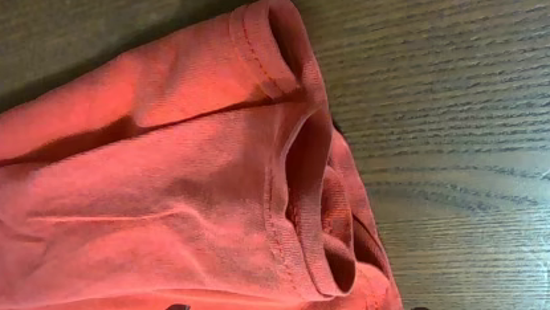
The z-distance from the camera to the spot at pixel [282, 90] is 14 cm.
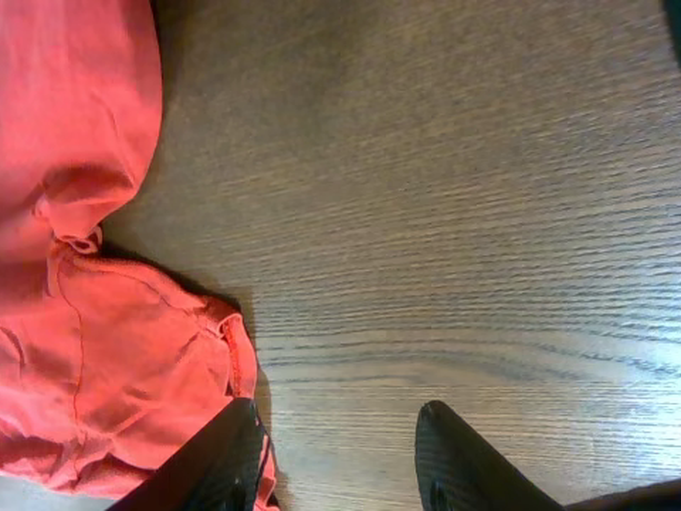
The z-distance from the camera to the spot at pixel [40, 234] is 25 cm.
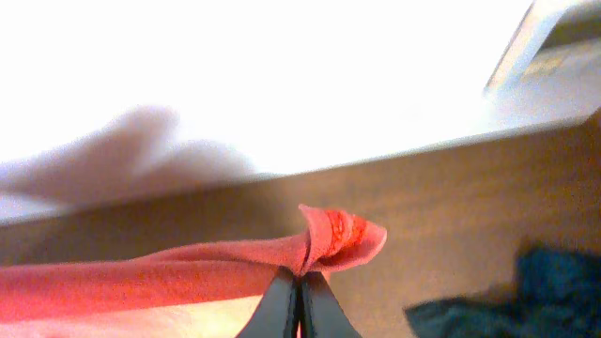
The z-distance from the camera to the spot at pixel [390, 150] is 51 cm.
